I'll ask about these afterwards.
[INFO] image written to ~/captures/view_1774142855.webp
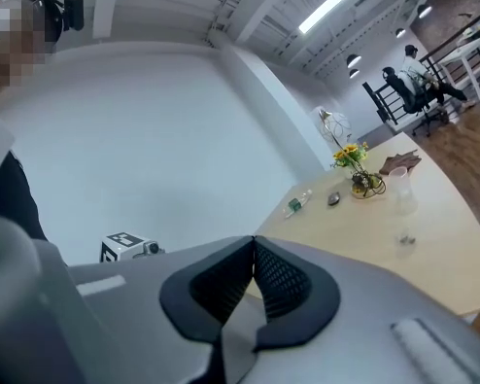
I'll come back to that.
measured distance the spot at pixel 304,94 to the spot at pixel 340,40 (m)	2.5
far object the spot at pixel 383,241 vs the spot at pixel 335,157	spot at pixel 335,157
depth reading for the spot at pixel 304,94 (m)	2.7
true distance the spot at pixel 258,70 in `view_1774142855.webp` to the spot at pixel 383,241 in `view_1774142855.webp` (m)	1.9
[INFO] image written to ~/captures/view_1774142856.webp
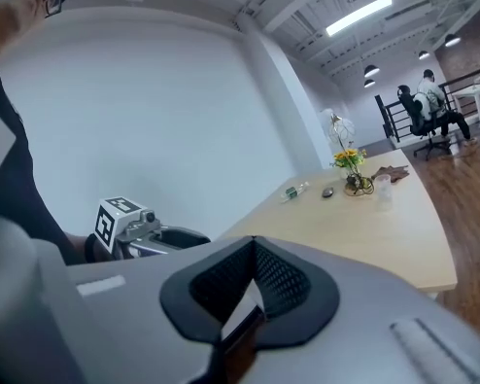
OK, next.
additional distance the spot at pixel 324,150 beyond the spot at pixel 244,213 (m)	0.4
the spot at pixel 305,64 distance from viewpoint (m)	2.6
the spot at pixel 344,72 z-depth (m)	3.3
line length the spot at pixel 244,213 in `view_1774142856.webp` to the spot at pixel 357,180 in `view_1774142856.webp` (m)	0.8
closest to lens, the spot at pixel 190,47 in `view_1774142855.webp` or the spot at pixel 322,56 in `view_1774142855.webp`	spot at pixel 190,47 in `view_1774142855.webp`
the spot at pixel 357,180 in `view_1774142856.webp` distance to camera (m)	0.6
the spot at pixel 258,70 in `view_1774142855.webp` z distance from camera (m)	1.4
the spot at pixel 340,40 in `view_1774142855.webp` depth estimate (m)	2.2
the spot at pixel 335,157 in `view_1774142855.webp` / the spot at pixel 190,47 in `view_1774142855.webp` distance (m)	1.9
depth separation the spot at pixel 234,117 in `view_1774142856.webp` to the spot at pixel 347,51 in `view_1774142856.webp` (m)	1.3
